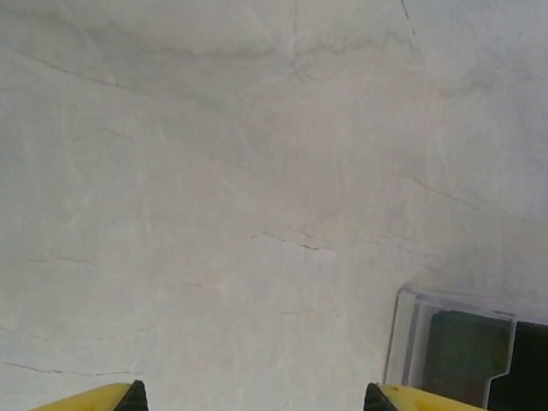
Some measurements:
Is it pixel x=405, y=241 or pixel x=49, y=13 that's closer to the camera?
1) pixel x=405, y=241
2) pixel x=49, y=13
2
Is it pixel x=416, y=25 or pixel x=306, y=277 that's closer to the camera?
1) pixel x=416, y=25
2) pixel x=306, y=277
2
Is it pixel x=291, y=403 or pixel x=115, y=270 that's closer to the camera?
1) pixel x=291, y=403
2) pixel x=115, y=270
2
Estimate the camera's range to pixel x=397, y=88.
1) 10.8 cm
2) 22.8 cm
3) 48.5 cm
2
How far does pixel x=291, y=403 sit from pixel x=115, y=270?
1) 9.1 cm
2) 63.3 cm
3) 33.2 cm
4) 17.4 cm
1
Not the pixel distance, the real one: how far is pixel x=306, y=277 from pixel x=397, y=88?
1) 61.0 cm
2) 17.5 cm
3) 9.4 cm
4) 32.7 cm
3
